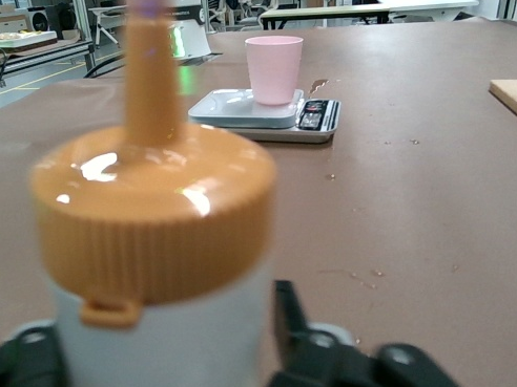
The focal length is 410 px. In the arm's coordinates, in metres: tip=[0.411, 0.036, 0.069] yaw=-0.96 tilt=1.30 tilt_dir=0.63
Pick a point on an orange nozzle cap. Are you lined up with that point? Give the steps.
Orange nozzle cap: pixel (151, 176)
Going straight down, the gripper lands: below the picture
Error right in the picture ≈ 0.002 m
Error up in the picture ≈ -0.046 m (measured parallel to the ground, though from here the point appears above the landing spot)
Picture right, in the arm's axes = (cos(yaw), sin(yaw)) = (cos(-0.96), sin(-0.96)) = (0.574, -0.819)
Picture up, in the arm's axes = (-sin(yaw), cos(yaw)) = (0.819, 0.574)
Move = error right * picture right + error up * picture up = 0.002 * (0.574, -0.819) + (-0.046) * (0.819, 0.574) = (-0.037, -0.028) m
Target = tip + move = (0.411, 0.036) + (-0.037, -0.028) = (0.374, 0.008) m
Distance to move = sqrt((-0.037)^2 + (-0.028)^2) = 0.046 m
Lined up (within 0.02 m)? 0.046 >= 0.02, so no
